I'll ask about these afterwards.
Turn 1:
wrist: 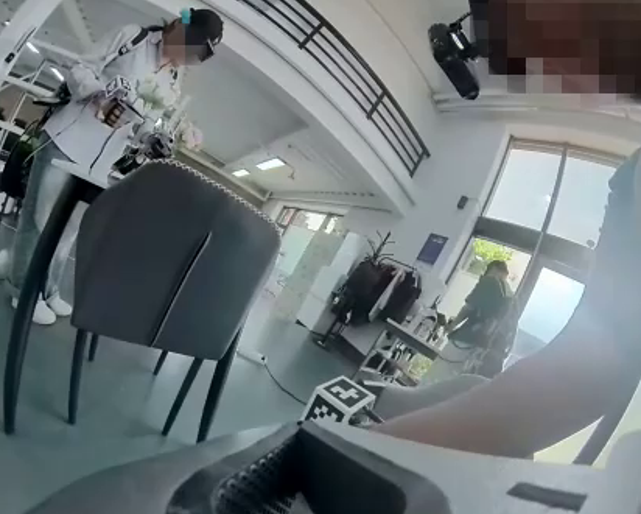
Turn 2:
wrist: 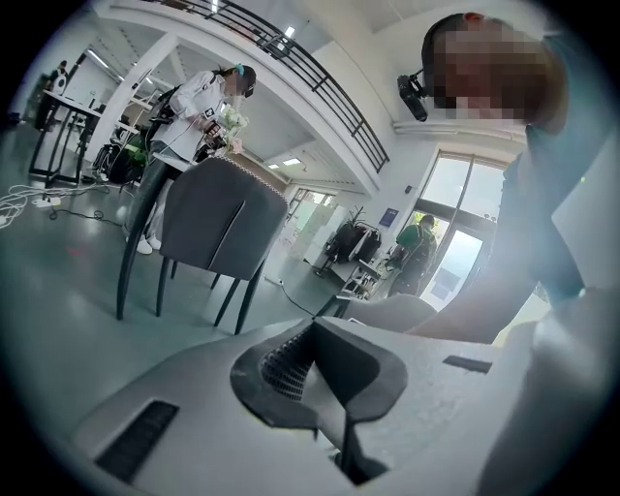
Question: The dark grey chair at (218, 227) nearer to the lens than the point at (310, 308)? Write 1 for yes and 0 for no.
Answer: 1

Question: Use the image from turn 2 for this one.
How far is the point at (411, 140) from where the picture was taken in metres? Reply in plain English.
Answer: The point at (411, 140) sits about 3.249 m away.

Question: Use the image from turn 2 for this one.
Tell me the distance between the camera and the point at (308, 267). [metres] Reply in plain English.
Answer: The depth is 3.311 m.

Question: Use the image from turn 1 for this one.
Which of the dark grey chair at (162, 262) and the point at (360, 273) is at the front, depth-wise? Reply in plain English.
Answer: The dark grey chair at (162, 262) is nearer.

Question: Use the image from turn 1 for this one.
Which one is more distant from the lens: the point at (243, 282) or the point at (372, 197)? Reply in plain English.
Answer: The point at (372, 197), it's more distant.

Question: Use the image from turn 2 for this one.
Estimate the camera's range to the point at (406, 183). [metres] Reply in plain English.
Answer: About 3.050 m from the camera.

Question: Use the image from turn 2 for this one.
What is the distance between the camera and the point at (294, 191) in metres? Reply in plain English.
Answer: Roughly 6.443 m from the viewpoint.

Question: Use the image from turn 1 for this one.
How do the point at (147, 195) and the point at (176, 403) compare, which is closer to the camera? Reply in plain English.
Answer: The point at (147, 195) sits closer.

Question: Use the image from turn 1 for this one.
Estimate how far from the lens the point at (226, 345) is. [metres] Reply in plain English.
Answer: I'd say 0.559 m.

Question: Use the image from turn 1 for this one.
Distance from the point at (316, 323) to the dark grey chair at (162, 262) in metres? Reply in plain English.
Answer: I'd say 3.173 m.

